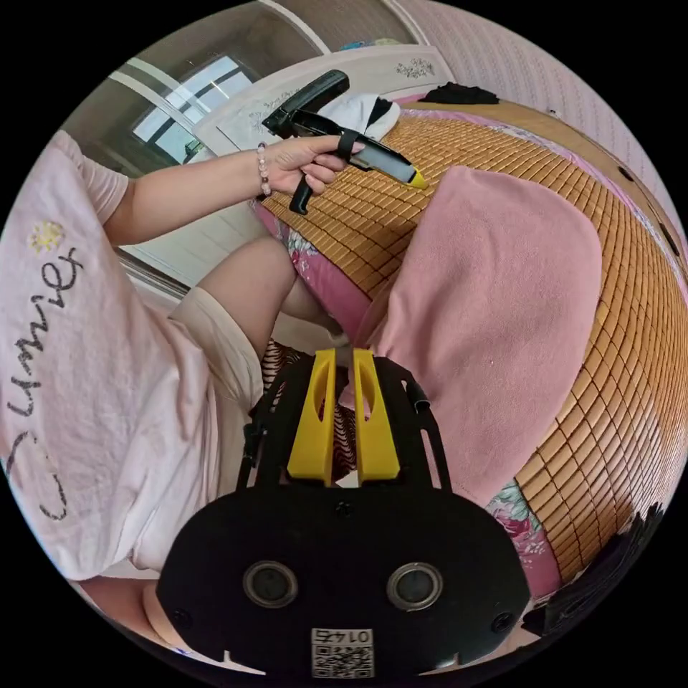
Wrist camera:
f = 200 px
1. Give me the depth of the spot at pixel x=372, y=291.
roughly 0.278 meters
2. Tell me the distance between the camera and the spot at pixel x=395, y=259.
roughly 0.270 meters
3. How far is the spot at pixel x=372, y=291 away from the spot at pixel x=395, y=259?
roughly 0.060 meters
